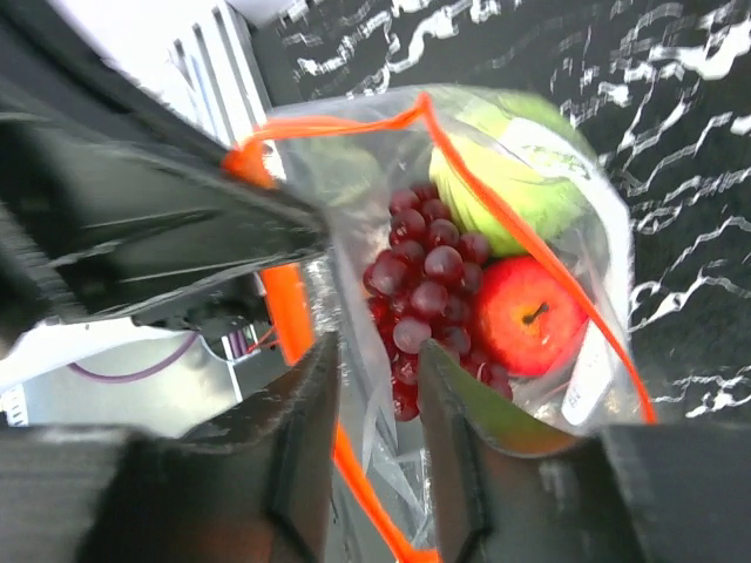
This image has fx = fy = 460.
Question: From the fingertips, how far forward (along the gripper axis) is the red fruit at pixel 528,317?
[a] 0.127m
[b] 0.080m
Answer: [b]

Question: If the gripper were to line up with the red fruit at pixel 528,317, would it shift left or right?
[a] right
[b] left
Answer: [a]

